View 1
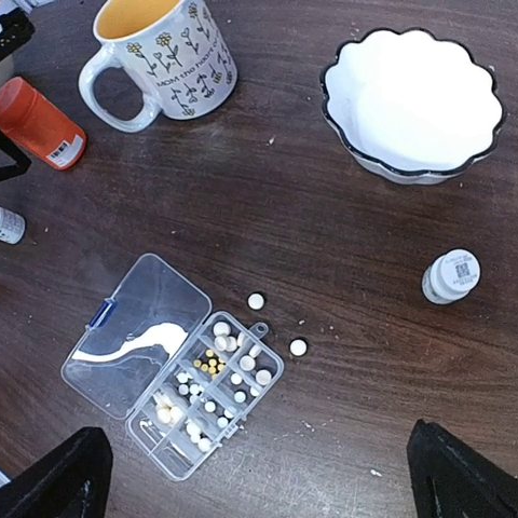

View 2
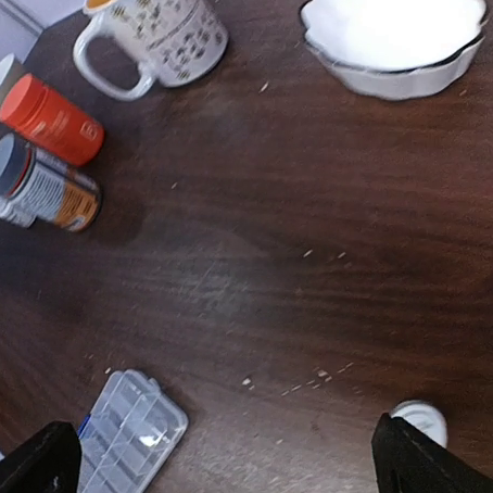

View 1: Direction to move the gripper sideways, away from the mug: right.
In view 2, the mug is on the left.
